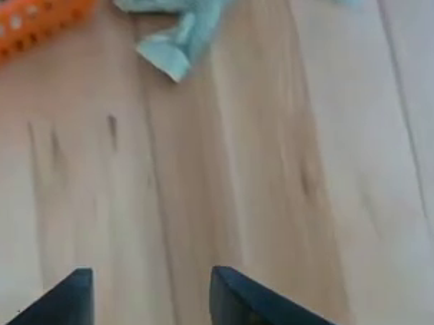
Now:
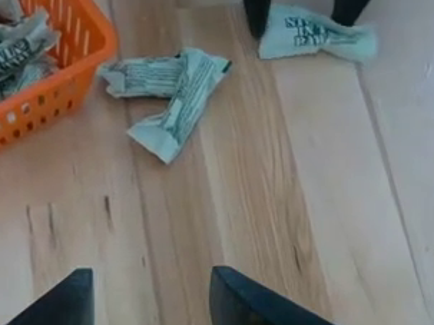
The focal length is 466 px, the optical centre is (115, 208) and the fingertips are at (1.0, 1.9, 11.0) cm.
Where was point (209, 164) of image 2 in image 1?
[220, 85]
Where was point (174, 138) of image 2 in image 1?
[184, 55]
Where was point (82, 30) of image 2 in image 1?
out of view
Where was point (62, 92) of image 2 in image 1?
out of view
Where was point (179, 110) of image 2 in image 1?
[192, 25]
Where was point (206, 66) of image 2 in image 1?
out of view
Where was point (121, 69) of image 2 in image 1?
out of view
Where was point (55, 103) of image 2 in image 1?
[61, 12]
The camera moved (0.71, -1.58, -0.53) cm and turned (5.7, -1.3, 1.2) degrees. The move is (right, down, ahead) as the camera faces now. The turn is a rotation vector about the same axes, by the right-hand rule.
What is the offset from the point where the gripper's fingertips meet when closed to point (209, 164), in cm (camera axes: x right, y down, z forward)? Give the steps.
Match in image 1: (220, 85)
Lens distortion: small
Without the rotation = (220, 85) rotated by (-5.7, 1.3, -1.2) degrees = (227, 131)
Shift in y = 131 - 164 = -33 px
Pixels from centre = 131 - 208 = -77 px
Depth = (focal length × move down - pixels from centre × move ahead) / shift = (466 × (-1.58) - (-77) × (-0.53)) / (-33) = (-736.28 - 40.81) / (-33) = -777.09 / (-33) = 23.5 cm
Right of the camera = (x - centre x) × depth / focal length = (209 - 115) × 23.5 / 466 = 4.7 cm
Down from the camera = (y - centre y) × depth / focal length = (164 - 208) × 23.5 / 466 = -2.2 cm
Offset = (right, down, depth) - fingertips = (4.7, -2.2, 23.5) - (1.0, 1.9, 11.0) = (3.7, -4.1, 12.5) cm
Would the fingertips close on that exact spot? no
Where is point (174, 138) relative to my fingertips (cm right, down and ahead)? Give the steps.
Match in image 1: (184, 55)
Lens distortion: small
Without the rotation = (184, 55) rotated by (-5.7, 1.3, -1.2) degrees = (190, 103)
Shift in y = 103 - 138 = -35 px
Pixels from centre = 103 - 208 = -105 px
Depth = (focal length × move down - pixels from centre × move ahead) / shift = (466 × (-1.58) - (-105) × (-0.53)) / (-35) = (-736.28 - 55.65) / (-35) = -791.93 / (-35) = 22.6 cm
Right of the camera = (x - centre x) × depth / focal length = (174 - 115) × 22.6 / 466 = 2.9 cm
Down from the camera = (y - centre y) × depth / focal length = (138 - 208) × 22.6 / 466 = -3.4 cm
Offset = (right, down, depth) - fingertips = (2.9, -3.4, 22.6) - (1.0, 1.9, 11.0) = (1.9, -5.3, 11.6) cm
Would the fingertips close on that exact spot? no
